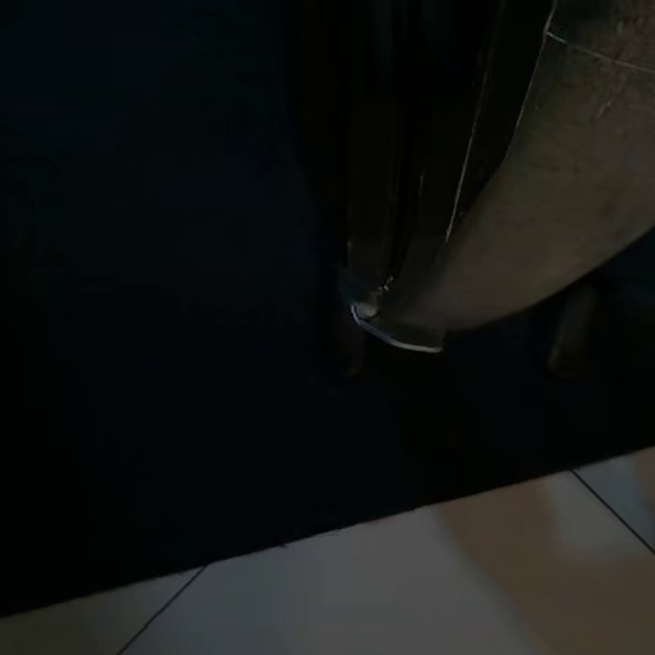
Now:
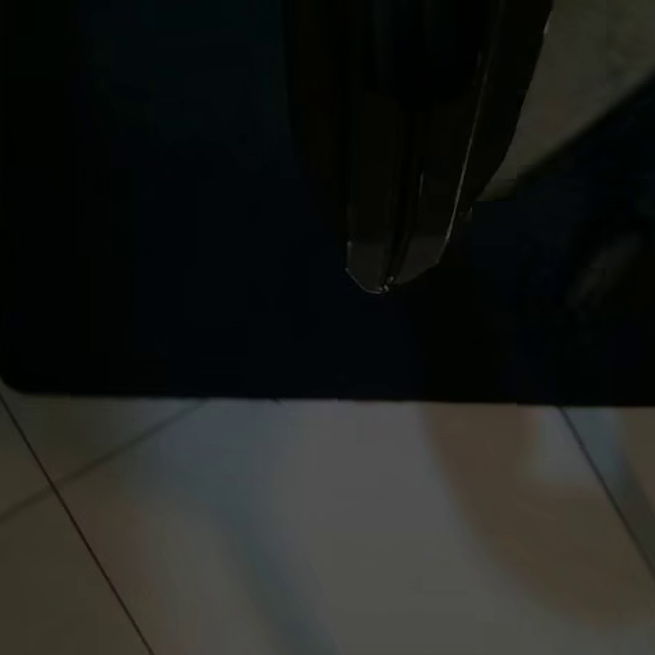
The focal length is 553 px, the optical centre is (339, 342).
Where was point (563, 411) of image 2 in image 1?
[575, 472]
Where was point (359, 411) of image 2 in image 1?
[371, 532]
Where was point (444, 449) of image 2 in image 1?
[469, 546]
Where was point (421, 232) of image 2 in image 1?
on the gripper
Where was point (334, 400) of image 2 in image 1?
[341, 527]
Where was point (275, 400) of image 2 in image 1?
[280, 544]
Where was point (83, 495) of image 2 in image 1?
out of view
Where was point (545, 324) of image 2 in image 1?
[530, 391]
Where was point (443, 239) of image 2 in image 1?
on the gripper
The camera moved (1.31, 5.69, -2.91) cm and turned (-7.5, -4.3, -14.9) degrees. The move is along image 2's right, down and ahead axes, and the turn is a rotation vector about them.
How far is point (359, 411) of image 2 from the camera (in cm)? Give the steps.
In image 1: (371, 532)
Lens distortion: small
With the camera's turn undone = (371, 532) rotated by (7.5, 4.3, 14.9) degrees = (371, 462)
Disparity in y = 462 - 411 = 51 px
Pixels from centre = 462 - 342 = 120 px
Depth = (focal length * move down - pixels from centre * move ahead) / disparity = (553 * 5.69 - 120 * (-2.91)) / 51 = (3146.57 - (-349.2)) / 51 = 3495.77 / 51 = 68.5 cm
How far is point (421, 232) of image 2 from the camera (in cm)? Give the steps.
In image 1: it moves with the camera, so can't triangulate
Depth by eye: about 8.5 cm
